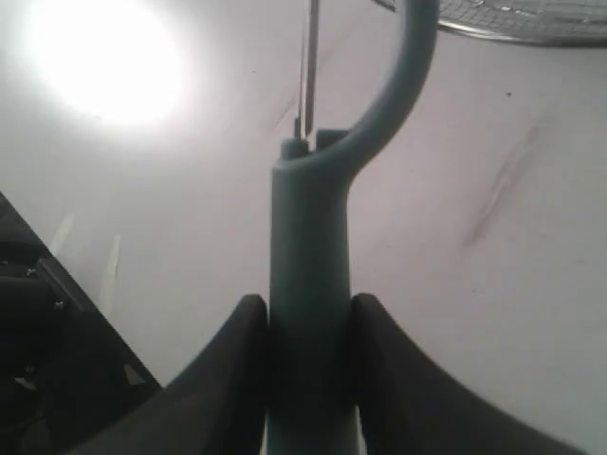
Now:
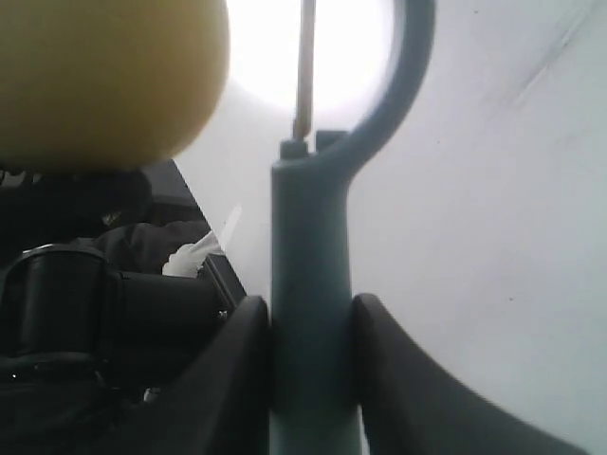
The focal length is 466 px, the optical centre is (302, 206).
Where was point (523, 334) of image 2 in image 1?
hidden
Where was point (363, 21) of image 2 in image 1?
[178, 69]
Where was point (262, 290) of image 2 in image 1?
[96, 281]
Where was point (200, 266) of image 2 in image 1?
[32, 269]
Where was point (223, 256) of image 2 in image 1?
[55, 261]
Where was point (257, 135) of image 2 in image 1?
[88, 154]
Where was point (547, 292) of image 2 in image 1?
hidden
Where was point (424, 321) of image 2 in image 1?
[224, 273]
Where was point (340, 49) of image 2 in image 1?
[160, 88]
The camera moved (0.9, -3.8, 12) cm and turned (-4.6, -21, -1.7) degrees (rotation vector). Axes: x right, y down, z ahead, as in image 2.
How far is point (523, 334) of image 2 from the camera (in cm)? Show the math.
In image 1: hidden, so can't triangulate
Estimated depth: about 20.4 cm
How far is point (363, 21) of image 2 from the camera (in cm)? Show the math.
In image 1: (178, 69)
Lens distortion: small
With the camera's turn undone = (178, 69) rotated by (4.6, 21, 1.7) degrees = (356, 30)
Parallax in y = 30 - 21 = 9 px, too small to triangulate
Estimated depth: about 35.2 cm
